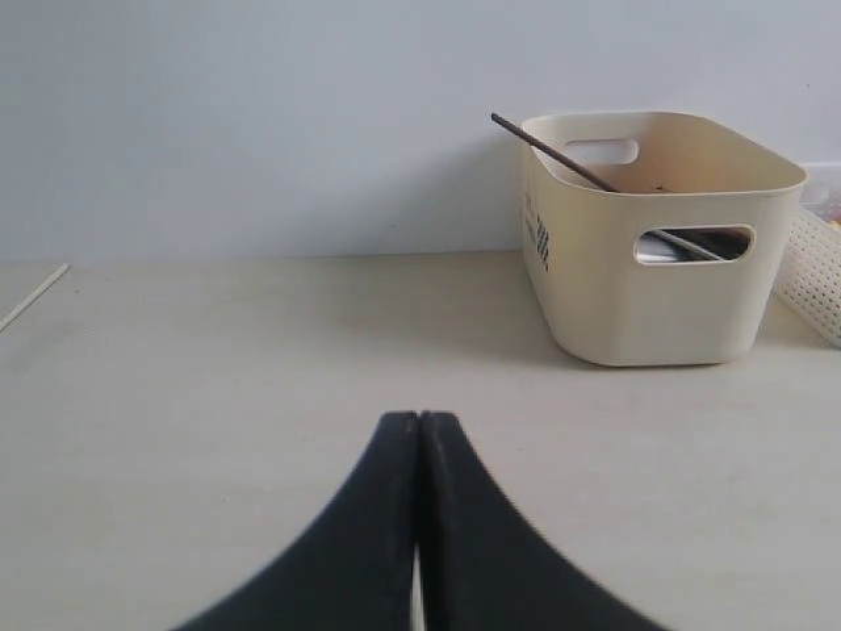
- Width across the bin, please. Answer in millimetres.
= 223
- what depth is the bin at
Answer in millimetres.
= 460
